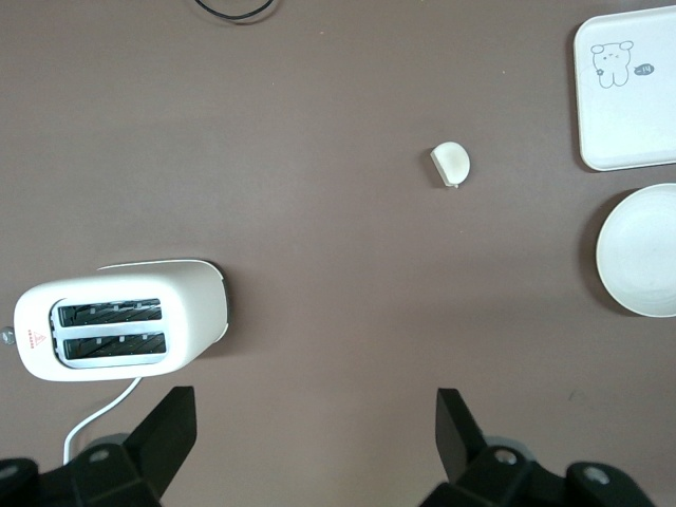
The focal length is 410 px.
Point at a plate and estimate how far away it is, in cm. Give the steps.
Pixel: (637, 238)
Opposite edges: (636, 191), (636, 312)
Span in pixels = 312 - 191 = 121 px
Actual span ≈ 18.3 cm
Distance = focal length * actual span / span in pixels = 410 * 18.3 / 121 = 62.0 cm
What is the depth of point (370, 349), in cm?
65.4
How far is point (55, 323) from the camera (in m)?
0.506
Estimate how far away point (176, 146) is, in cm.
63.4
